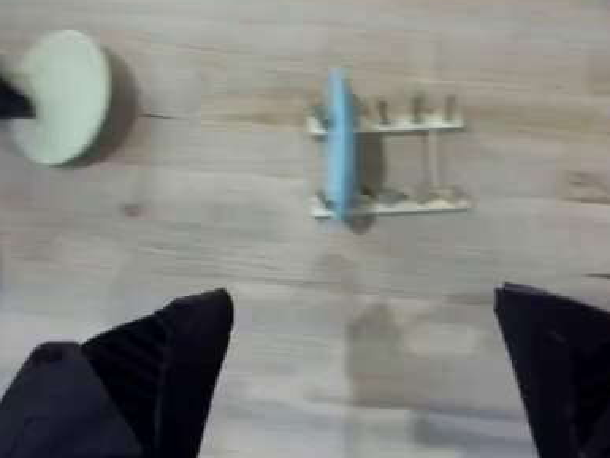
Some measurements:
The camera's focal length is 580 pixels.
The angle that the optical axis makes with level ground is 77°.
